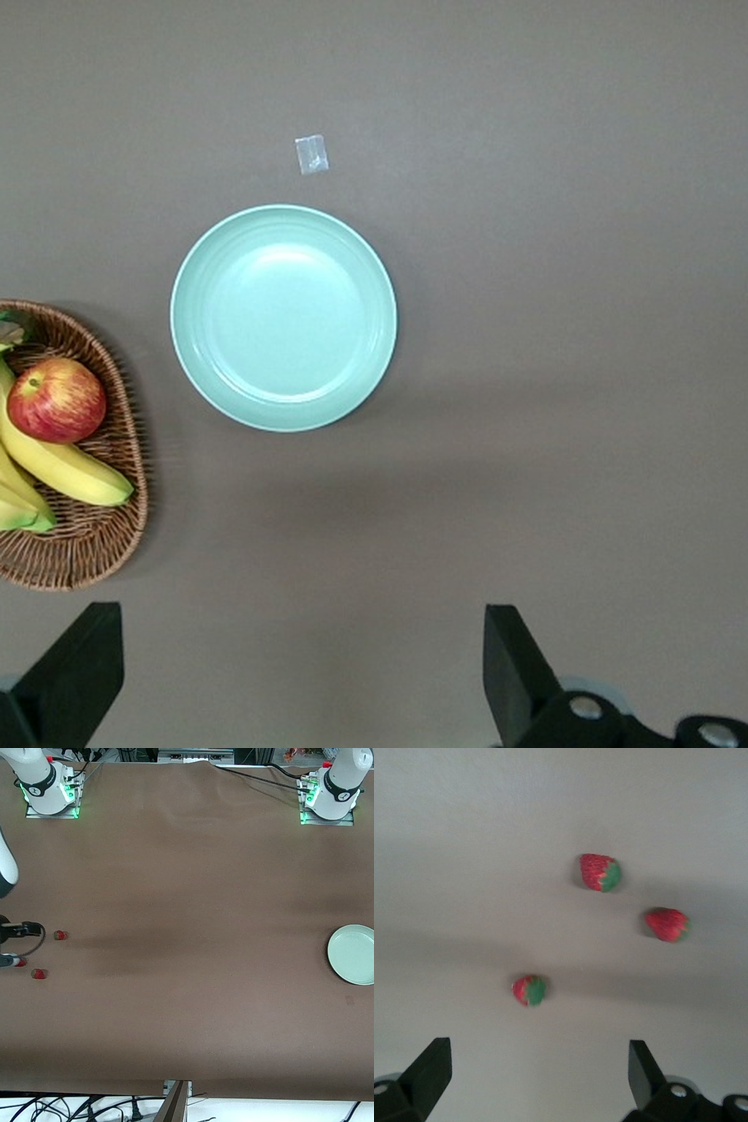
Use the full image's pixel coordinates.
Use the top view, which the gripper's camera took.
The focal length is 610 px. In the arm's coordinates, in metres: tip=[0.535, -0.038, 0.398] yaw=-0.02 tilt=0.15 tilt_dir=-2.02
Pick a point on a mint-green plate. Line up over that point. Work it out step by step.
Mint-green plate: at (284, 316)
Spot straight below the gripper: (359, 358)
Error right in the image ≈ -0.067 m
Error up in the image ≈ 0.038 m
Image right, in the arm's axes = (cos(yaw), sin(yaw)) = (cos(-0.02), sin(-0.02)) = (1.000, -0.020)
Image up, in the arm's axes = (-sin(yaw), cos(yaw)) = (0.020, 1.000)
Move = error right × image right + error up × image up = -0.067 × (1.000, -0.020) + 0.038 × (0.020, 1.000) = (-0.066, 0.039) m
Target = tip + move = (0.535, -0.038) + (-0.066, 0.039) = (0.469, 0.001) m
Distance to move = √((-0.066)² + 0.039²) = 0.077 m
Lined up to begin with (within 0.02 m)? 0.077 ≥ 0.02, so no
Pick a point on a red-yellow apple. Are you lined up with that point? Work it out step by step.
Red-yellow apple: at (56, 401)
Spot straight below the gripper: (359, 358)
Error right in the image ≈ -0.252 m
Error up in the image ≈ -0.023 m
Image right, in the arm's axes = (cos(yaw), sin(yaw)) = (cos(-0.02), sin(-0.02)) = (1.000, -0.020)
Image up, in the arm's axes = (-sin(yaw), cos(yaw)) = (0.020, 1.000)
Move = error right × image right + error up × image up = -0.252 × (1.000, -0.020) + (-0.023) × (0.020, 1.000) = (-0.252, -0.018) m
Target = tip + move = (0.535, -0.038) + (-0.252, -0.018) = (0.283, -0.056) m
Distance to move = √((-0.252)² + (-0.018)²) = 0.253 m
Lined up (within 0.02 m)? 0.253 ≥ 0.02, so no
